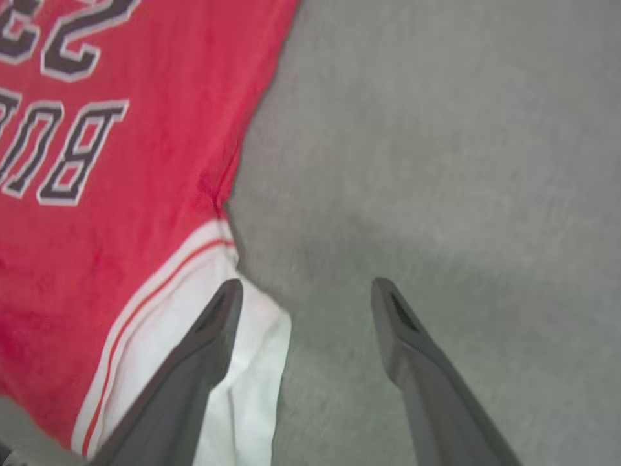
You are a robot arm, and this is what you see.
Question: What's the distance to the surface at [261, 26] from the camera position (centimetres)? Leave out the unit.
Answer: 18.2

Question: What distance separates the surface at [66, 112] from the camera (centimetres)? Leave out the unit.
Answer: 18.8

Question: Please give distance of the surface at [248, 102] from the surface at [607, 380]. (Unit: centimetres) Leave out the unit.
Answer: 24.0

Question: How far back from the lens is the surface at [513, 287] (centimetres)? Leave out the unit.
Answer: 16.7

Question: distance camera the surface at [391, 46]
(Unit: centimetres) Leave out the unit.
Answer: 18.3

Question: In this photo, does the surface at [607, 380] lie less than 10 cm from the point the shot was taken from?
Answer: No.

